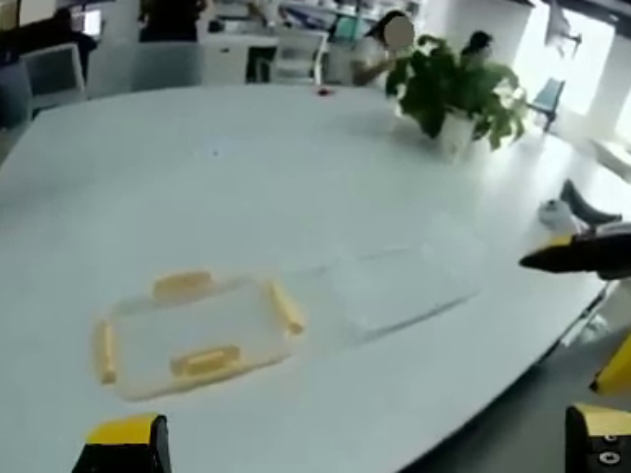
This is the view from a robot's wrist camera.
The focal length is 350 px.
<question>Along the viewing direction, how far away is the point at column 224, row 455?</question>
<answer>approximately 8.7 inches</answer>
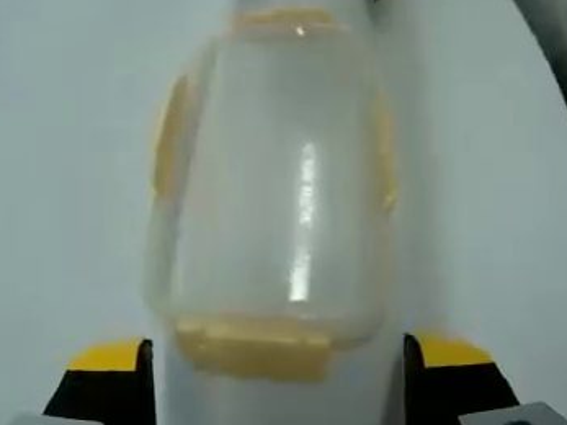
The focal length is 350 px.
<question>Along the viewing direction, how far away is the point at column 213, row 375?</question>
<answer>approximately 5.5 inches</answer>
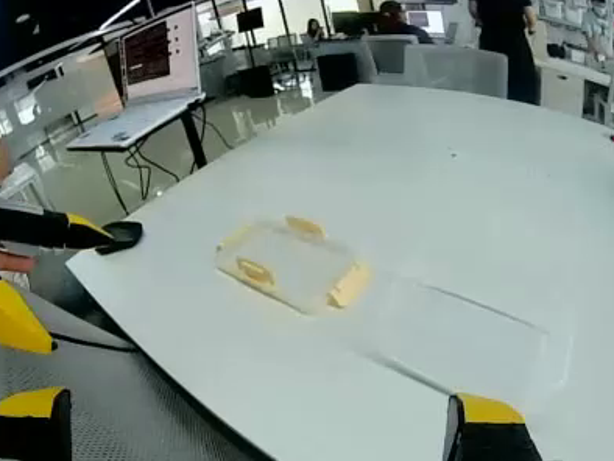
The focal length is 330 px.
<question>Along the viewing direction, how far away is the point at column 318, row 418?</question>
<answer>approximately 9.5 inches</answer>
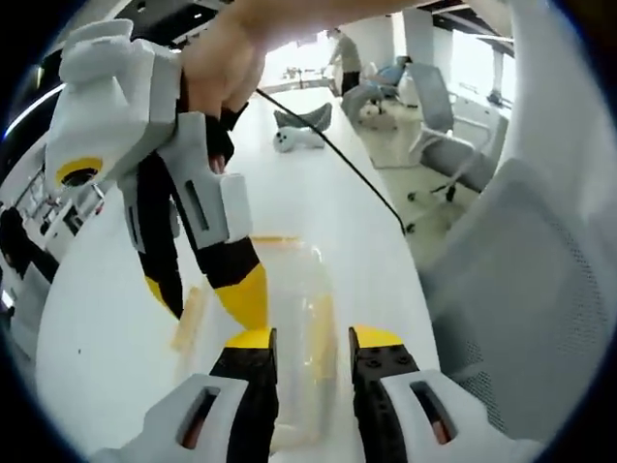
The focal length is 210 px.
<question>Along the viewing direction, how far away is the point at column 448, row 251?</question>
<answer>approximately 7.5 inches</answer>
